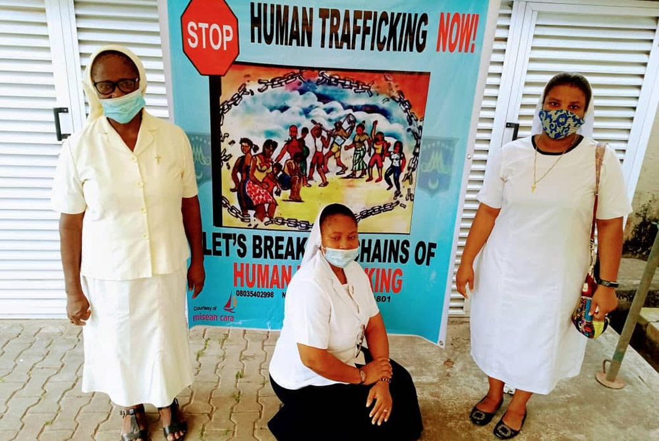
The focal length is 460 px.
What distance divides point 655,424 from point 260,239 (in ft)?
9.23

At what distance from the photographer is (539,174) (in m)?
2.31

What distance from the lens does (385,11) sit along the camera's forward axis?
2611mm

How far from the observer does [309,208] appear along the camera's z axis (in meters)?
3.03

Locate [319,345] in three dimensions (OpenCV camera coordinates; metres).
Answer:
(-0.05, 0.62, 2.25)

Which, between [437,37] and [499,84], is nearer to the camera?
[437,37]

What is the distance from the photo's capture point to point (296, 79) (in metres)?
2.76

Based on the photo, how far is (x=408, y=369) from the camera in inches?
132

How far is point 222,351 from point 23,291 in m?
1.69

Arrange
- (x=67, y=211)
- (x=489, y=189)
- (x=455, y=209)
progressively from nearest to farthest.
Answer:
(x=67, y=211) < (x=489, y=189) < (x=455, y=209)

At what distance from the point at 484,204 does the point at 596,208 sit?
0.55m

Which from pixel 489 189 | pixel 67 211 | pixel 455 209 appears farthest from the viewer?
pixel 455 209

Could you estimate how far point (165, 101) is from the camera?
10.6 feet

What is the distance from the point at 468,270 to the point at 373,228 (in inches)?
27.4

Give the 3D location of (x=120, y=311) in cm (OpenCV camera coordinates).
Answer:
(-105, 45, 228)

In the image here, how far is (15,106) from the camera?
124 inches

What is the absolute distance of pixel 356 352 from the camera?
98.5 inches

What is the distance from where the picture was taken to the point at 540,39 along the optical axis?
10.6ft

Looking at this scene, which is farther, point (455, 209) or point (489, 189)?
point (455, 209)

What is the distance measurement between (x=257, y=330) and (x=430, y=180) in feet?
5.51

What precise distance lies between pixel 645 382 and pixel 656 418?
37 cm

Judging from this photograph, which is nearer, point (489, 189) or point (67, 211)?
point (67, 211)

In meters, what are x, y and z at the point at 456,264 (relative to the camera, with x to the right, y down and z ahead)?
(1.04, 0.36, 3.76)
